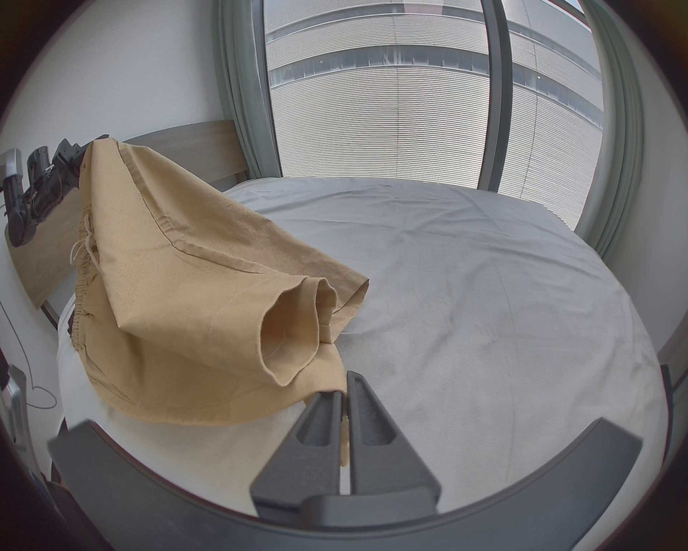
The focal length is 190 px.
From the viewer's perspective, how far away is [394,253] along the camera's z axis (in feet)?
1.14

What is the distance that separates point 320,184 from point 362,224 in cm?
54.4

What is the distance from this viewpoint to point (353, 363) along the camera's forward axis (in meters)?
0.19

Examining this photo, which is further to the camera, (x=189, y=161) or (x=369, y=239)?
(x=189, y=161)

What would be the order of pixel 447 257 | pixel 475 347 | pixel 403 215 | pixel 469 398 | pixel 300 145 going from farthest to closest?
1. pixel 300 145
2. pixel 403 215
3. pixel 447 257
4. pixel 475 347
5. pixel 469 398

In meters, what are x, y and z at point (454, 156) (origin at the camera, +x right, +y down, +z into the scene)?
(0.646, -0.693, 0.869)

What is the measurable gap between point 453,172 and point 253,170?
4.351 ft

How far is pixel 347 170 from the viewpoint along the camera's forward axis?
1.10m

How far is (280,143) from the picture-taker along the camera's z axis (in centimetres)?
109.1

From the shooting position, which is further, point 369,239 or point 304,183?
point 304,183

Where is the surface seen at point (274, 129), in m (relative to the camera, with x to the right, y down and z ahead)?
(-0.480, -1.014, 1.034)

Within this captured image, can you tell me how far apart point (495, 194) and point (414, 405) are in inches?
41.16

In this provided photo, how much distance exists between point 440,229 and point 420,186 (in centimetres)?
47.2

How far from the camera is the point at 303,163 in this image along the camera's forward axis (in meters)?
1.15

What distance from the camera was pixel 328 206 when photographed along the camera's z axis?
581 mm

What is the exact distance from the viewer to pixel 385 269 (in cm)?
31.1

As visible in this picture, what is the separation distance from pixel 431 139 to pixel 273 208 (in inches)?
37.59

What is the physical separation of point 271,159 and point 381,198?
3.086 feet

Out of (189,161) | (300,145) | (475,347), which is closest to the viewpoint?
(475,347)

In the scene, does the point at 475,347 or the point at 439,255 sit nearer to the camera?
the point at 475,347

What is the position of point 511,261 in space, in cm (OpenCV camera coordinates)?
(35.7, -3.1, 30.9)

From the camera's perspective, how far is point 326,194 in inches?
26.41

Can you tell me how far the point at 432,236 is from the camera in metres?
0.39
